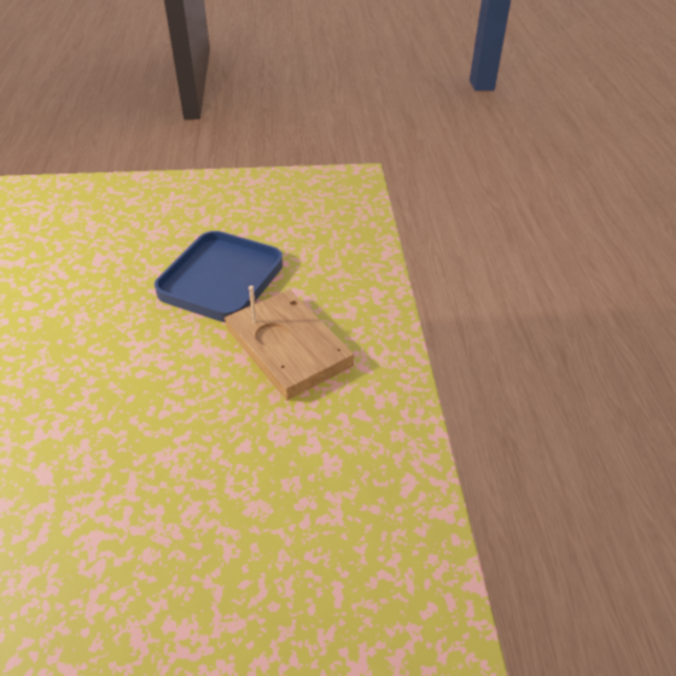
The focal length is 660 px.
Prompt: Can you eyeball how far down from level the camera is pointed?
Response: 45 deg.

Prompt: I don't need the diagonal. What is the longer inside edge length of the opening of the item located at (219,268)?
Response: 0.15m.

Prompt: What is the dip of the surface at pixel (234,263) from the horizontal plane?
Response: 0 deg.

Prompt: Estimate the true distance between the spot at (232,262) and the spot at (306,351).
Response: 0.24m.

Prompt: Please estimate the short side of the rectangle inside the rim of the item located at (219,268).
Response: 0.13m.

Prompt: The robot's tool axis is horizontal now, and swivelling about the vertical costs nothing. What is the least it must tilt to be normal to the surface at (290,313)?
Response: 89 deg.

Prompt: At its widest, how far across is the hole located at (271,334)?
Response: 0.04m.

